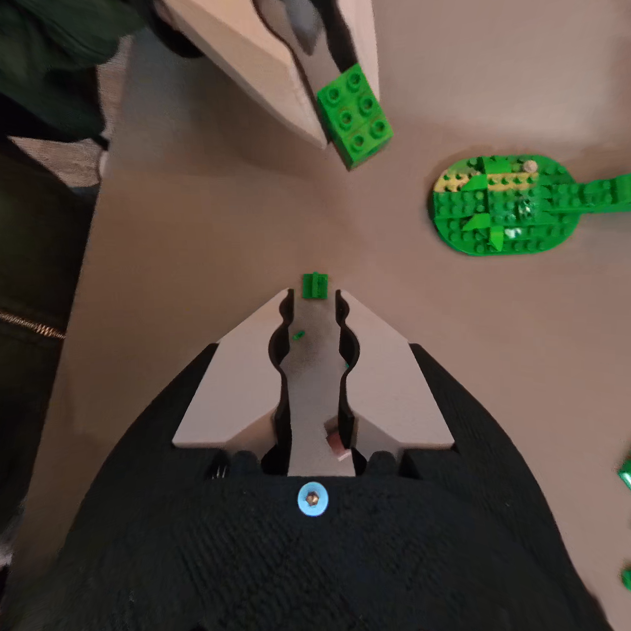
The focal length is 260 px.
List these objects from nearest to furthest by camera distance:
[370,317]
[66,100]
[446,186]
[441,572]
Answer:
[441,572], [370,317], [446,186], [66,100]

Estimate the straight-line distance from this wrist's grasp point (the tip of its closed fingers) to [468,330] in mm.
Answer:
105

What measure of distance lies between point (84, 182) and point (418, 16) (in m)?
1.199

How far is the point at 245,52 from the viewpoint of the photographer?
86mm

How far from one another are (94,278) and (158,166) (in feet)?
0.285

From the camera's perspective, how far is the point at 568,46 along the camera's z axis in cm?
17.6

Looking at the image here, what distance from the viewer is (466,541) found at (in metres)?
0.045

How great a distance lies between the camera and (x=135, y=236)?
17.7 centimetres

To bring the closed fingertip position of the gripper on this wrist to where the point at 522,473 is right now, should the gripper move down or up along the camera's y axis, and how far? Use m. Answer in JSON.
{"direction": "down", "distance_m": 0.048}

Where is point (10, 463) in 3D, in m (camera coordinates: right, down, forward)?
(-0.240, 0.116, 0.208)

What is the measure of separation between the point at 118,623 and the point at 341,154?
126 millimetres

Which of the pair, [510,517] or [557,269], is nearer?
[510,517]

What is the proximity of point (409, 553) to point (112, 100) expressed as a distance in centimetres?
133.2

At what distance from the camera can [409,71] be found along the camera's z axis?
0.581 ft

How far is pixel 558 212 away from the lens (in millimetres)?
166

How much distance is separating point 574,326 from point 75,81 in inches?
15.11

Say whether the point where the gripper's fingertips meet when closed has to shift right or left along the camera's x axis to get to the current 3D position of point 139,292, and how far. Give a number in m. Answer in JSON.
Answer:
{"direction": "left", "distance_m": 0.117}

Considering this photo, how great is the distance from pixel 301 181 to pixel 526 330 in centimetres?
17.7

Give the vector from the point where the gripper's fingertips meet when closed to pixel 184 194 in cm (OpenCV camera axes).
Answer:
(-8.7, -6.8, 2.4)

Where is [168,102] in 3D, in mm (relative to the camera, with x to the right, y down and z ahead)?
(-99, -144, 179)

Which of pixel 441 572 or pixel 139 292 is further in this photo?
pixel 139 292

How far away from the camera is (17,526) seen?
0.820ft

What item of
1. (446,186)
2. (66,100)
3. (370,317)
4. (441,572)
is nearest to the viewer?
(441,572)

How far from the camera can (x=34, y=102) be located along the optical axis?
18.3 centimetres

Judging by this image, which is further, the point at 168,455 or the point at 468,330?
the point at 468,330

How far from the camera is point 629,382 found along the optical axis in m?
0.170

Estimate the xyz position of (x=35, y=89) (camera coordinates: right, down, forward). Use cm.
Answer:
(-18.3, -14.8, 17.4)
